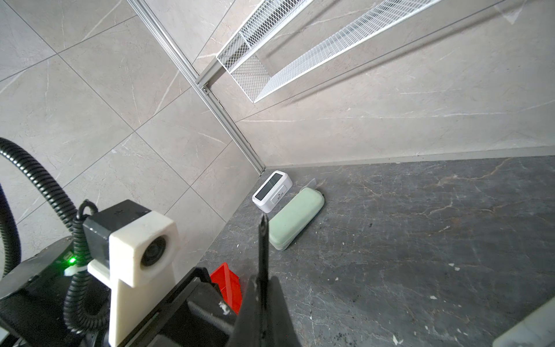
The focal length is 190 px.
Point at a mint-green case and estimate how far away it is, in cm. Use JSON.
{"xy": [299, 211], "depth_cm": 48.5}
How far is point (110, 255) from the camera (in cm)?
10.3
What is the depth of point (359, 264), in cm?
35.3
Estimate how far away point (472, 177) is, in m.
0.339
